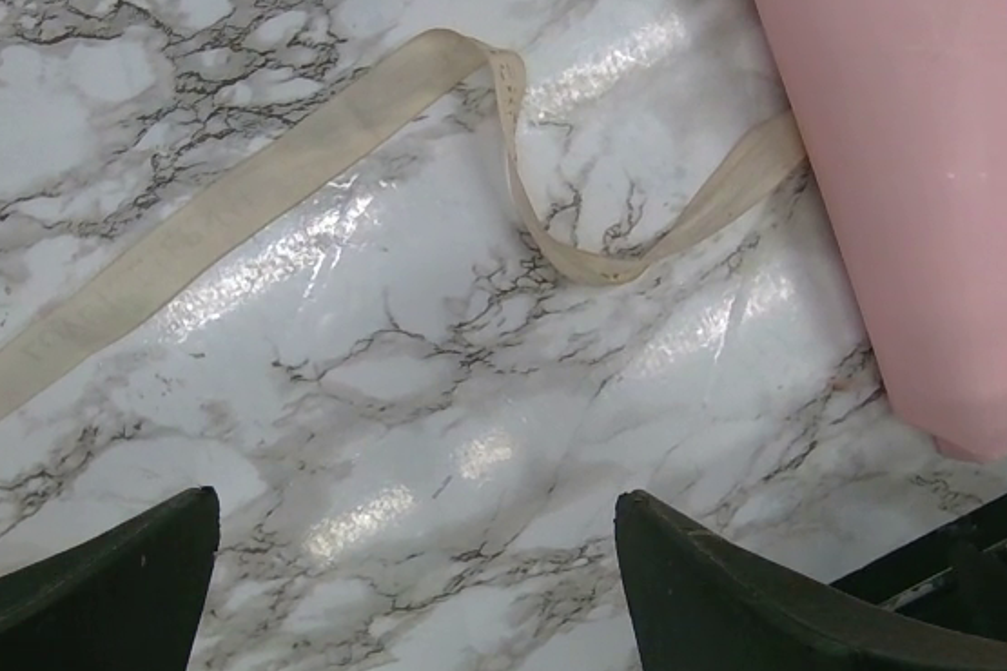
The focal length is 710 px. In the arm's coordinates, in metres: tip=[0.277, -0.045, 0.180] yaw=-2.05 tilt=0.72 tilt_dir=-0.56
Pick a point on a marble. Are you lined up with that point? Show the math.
Marble: at (416, 416)
Where the gripper would land, going straight down: (403, 398)
Gap right in the picture ~ 0.006 m
Gap up in the picture ~ -0.008 m
Picture right, in the arm's axes = (cos(yaw), sin(yaw)) = (cos(-2.05), sin(-2.05)) = (-0.461, -0.887)
Picture up, in the arm's axes = (-sin(yaw), cos(yaw)) = (0.887, -0.461)
Move = gap right * picture right + gap up * picture up = 0.006 * (-0.461, -0.887) + (-0.008) * (0.887, -0.461) = (-0.010, -0.002) m
New position = tip + move = (0.277, -0.045) + (-0.010, -0.002) = (0.267, -0.047) m
Distance to move = sqrt((-0.010)**2 + (-0.002)**2) = 0.010 m
Lined up (within 0.02 m)? 0.010 < 0.02, so yes
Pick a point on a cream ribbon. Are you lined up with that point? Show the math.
Cream ribbon: at (425, 69)
Where the gripper would land, going straight down: (403, 398)
Gap right in the picture ~ 0.011 m
Gap up in the picture ~ 0.134 m
Picture right, in the arm's axes = (cos(yaw), sin(yaw)) = (cos(-2.05), sin(-2.05)) = (-0.461, -0.887)
Picture up, in the arm's axes = (-sin(yaw), cos(yaw)) = (0.887, -0.461)
Move = gap right * picture right + gap up * picture up = 0.011 * (-0.461, -0.887) + 0.134 * (0.887, -0.461) = (0.114, -0.072) m
New position = tip + move = (0.277, -0.045) + (0.114, -0.072) = (0.391, -0.117) m
Distance to move = sqrt(0.114**2 + (-0.072)**2) = 0.135 m
Lined up (within 0.02 m)? 0.135 >= 0.02, so no
